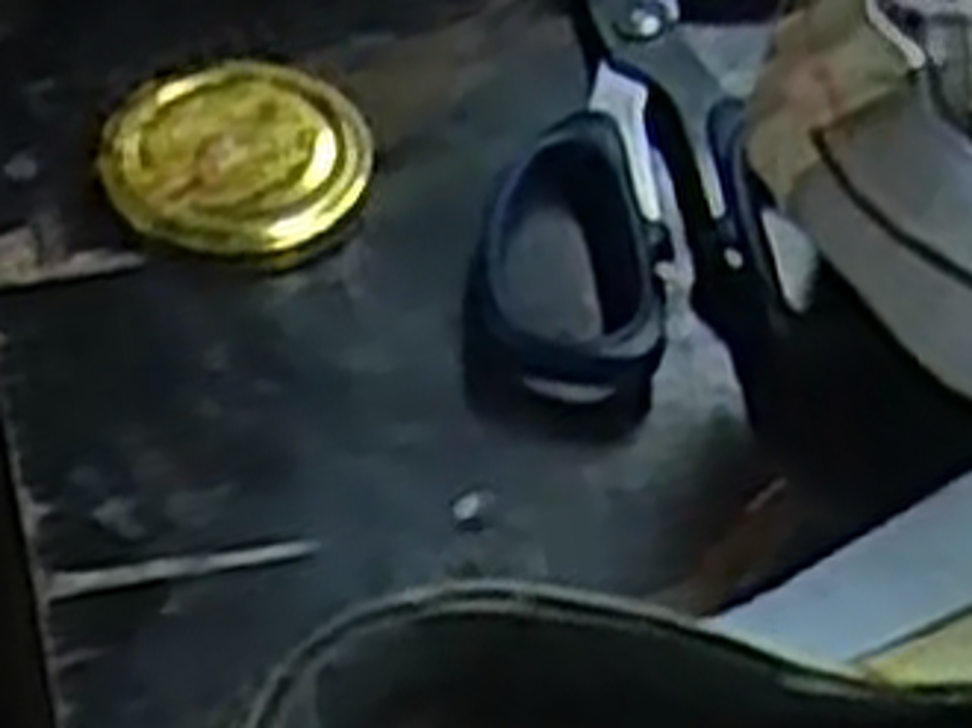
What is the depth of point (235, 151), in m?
0.496
